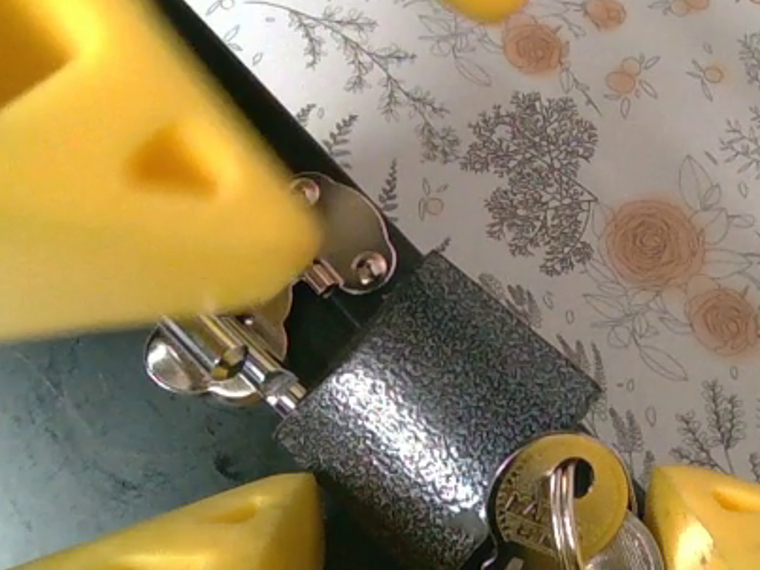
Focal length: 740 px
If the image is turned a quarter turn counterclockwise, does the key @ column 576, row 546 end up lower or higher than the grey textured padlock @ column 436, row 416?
Higher.
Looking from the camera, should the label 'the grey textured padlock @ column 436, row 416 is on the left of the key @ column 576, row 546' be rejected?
No.
